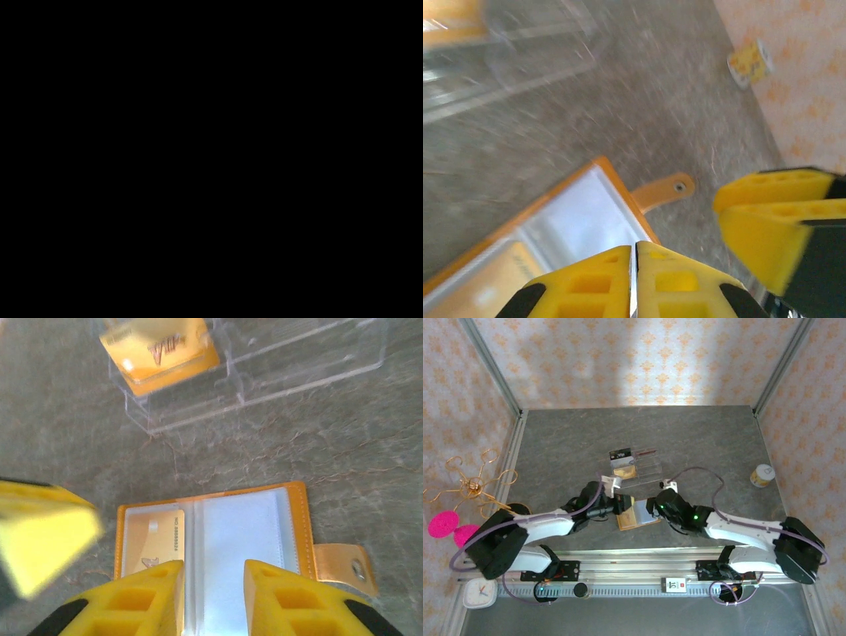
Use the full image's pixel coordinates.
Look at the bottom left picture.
The scene depth at the gold credit card at (x=155, y=540) is 20.4 centimetres.
Taken left-right from the claw, the gold credit card at (x=155, y=540) is located 4.7 centimetres to the left.
Distance from the claw tips to the orange card holder at (x=301, y=516) is estimated at 9.0 centimetres.
